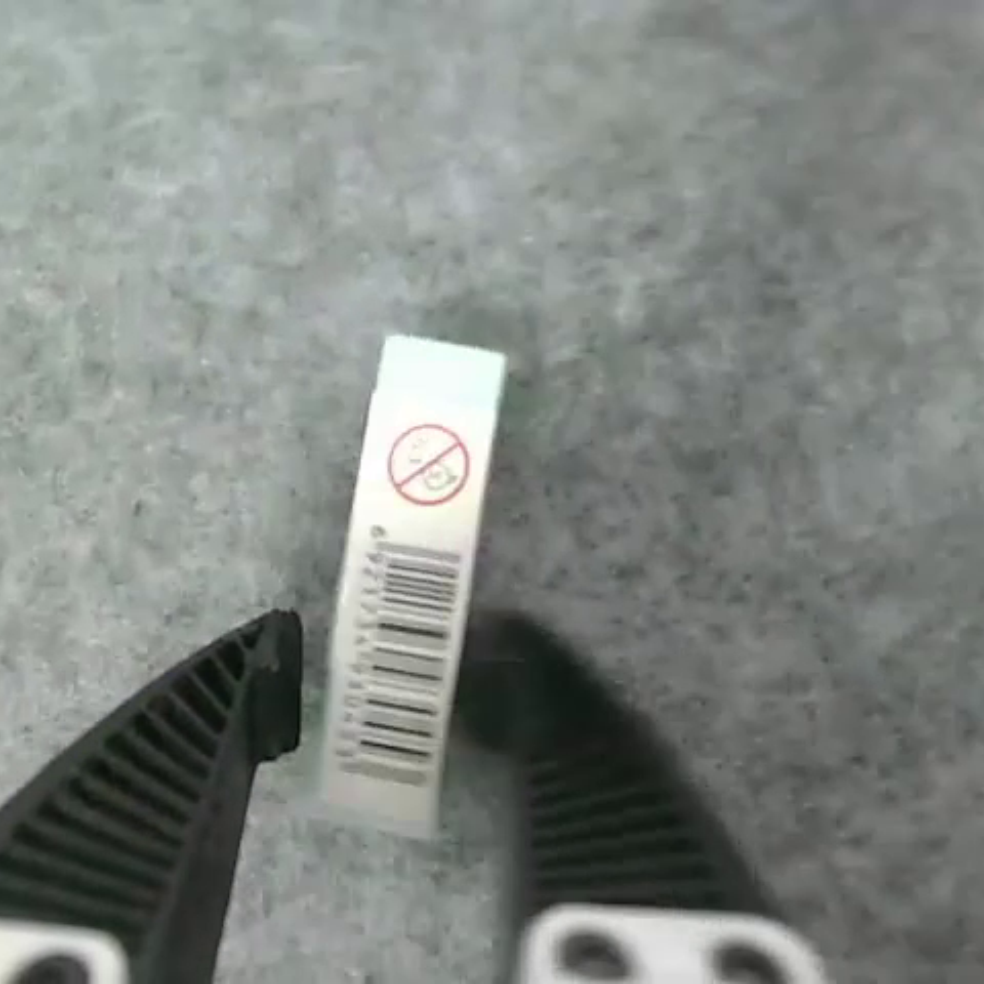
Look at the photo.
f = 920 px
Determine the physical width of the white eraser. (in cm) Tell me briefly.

Roughly 1.6 cm.

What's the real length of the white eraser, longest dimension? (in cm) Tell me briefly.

5.8 cm, roughly.

